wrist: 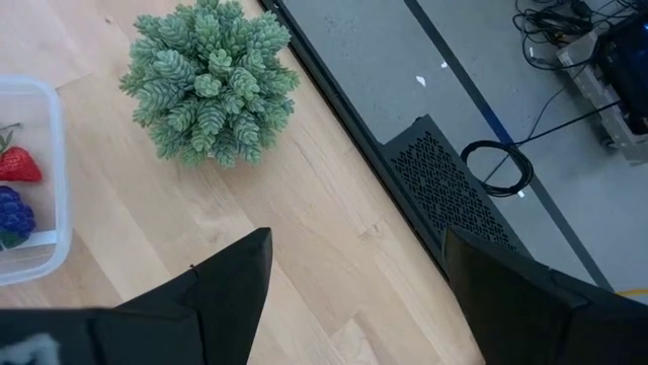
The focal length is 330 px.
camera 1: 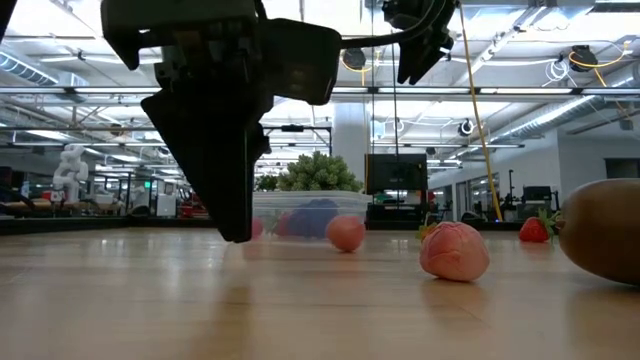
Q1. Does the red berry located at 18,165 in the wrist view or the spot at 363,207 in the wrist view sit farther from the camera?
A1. the spot at 363,207 in the wrist view

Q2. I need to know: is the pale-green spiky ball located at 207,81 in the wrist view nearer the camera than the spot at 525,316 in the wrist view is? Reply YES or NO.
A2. NO

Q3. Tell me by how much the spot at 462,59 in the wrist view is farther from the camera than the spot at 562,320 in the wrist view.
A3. about 158.0cm

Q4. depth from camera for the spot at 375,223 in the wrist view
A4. about 40.3cm

